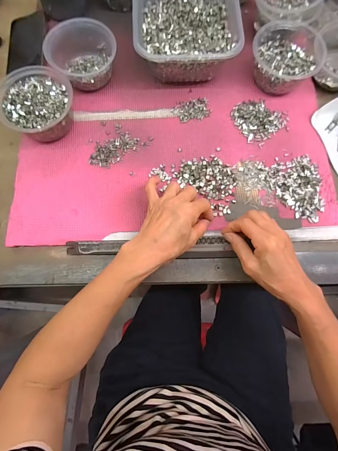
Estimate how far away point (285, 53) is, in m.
0.404
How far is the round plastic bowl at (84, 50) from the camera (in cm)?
42.7
